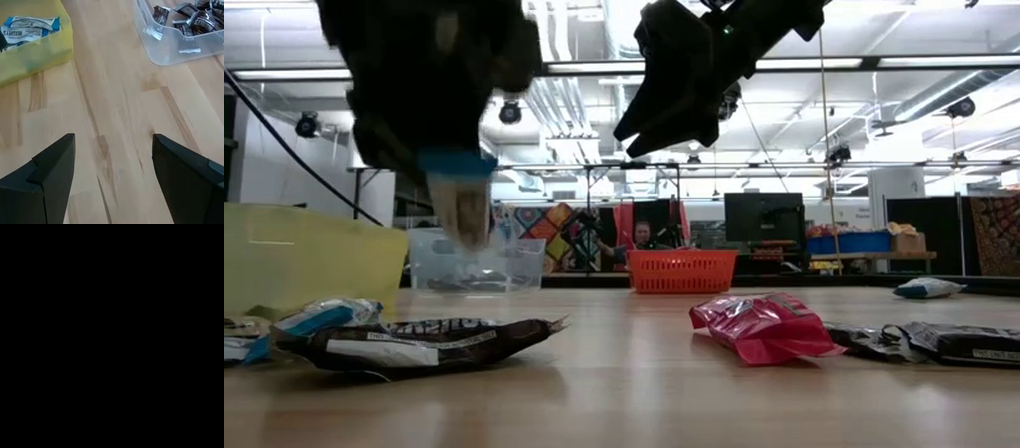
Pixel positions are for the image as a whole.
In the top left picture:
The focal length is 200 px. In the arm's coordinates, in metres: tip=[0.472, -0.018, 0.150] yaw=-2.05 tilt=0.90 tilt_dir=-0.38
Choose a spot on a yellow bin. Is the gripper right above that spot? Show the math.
Yellow bin: pixel (26, 28)
Spot straight below the gripper: (125, 191)
Offset right in the picture ~ -0.147 m
Offset up in the picture ~ 0.252 m
Picture right, in the arm's axes = (cos(yaw), sin(yaw)) = (cos(-2.05), sin(-2.05)) = (-0.461, -0.887)
Picture up, in the arm's axes = (-sin(yaw), cos(yaw)) = (0.887, -0.461)
Move = offset right * picture right + offset up * picture up = -0.147 * (-0.461, -0.887) + 0.252 * (0.887, -0.461) = (0.291, 0.014) m
Goal = tip + move = (0.472, -0.018) + (0.291, 0.014) = (0.763, -0.004) m
Length of the move = sqrt(0.291**2 + 0.014**2) = 0.291 m
Lined up (within 0.02 m)? 0.291 >= 0.02, so no
